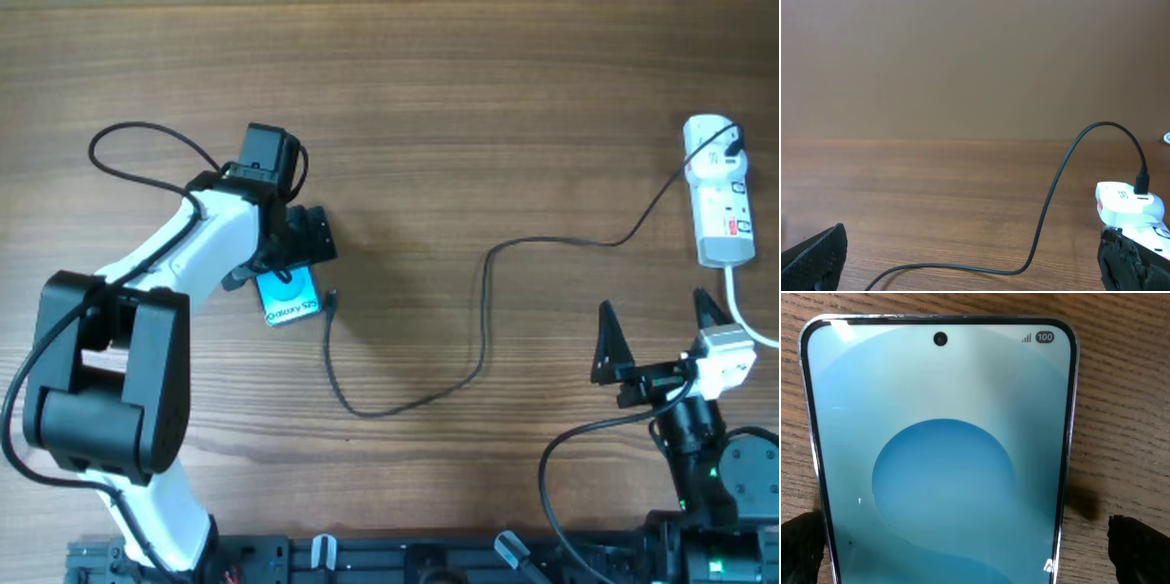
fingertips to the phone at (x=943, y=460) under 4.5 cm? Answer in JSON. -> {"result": true}
